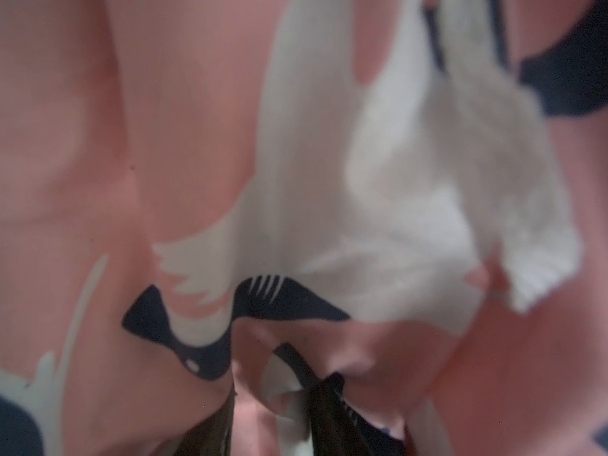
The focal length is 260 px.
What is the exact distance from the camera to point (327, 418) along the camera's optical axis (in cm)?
7.0

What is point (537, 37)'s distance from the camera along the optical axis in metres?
0.06

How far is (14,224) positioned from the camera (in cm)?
6.3

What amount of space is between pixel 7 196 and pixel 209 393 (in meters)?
0.08

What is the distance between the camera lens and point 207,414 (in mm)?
77

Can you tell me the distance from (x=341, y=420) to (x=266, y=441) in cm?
4.6

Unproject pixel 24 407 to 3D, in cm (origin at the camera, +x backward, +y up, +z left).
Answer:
(-7.8, -6.2, 10.3)

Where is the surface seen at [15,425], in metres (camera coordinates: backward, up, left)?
(-0.076, -0.067, 0.105)

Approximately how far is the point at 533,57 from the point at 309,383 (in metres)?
0.10

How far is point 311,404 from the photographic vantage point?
0.279ft

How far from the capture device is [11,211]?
62 mm

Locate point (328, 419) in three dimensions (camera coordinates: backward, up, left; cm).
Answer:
(-7.0, -5.0, -0.6)

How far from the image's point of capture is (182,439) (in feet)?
0.19

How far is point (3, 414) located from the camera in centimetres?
7.2

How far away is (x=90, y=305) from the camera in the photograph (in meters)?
0.08
